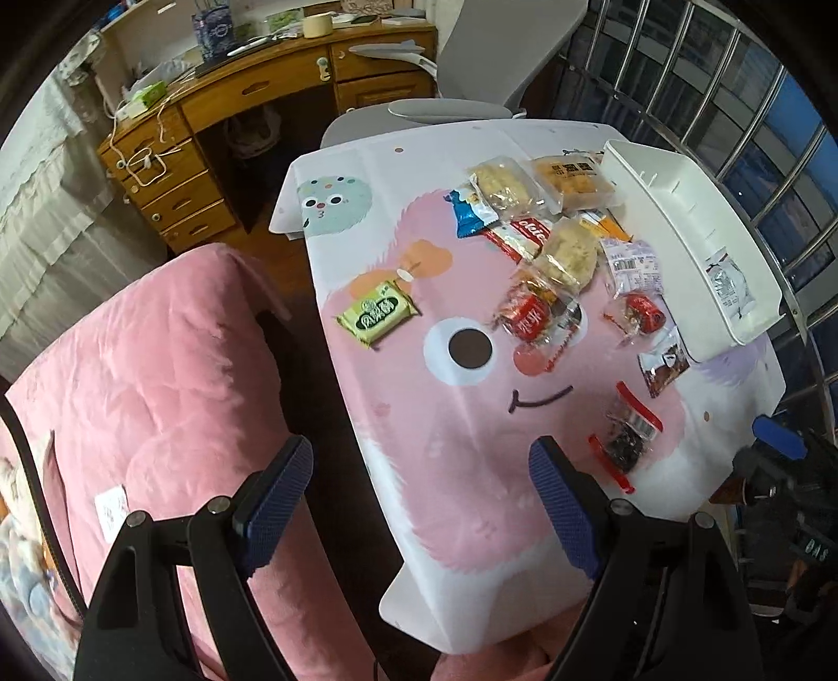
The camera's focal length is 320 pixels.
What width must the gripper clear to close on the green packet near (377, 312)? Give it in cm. Roughly 4.2 cm.
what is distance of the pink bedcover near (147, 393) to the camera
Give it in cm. The depth is 40.6 cm.
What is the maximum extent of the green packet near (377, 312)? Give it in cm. Probably 6.4 cm.
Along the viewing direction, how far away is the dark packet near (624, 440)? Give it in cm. 26.4 cm.
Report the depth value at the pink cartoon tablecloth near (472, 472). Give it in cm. The pink cartoon tablecloth near (472, 472) sits about 25.9 cm away.
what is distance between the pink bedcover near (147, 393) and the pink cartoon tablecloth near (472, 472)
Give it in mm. 530 mm or so.
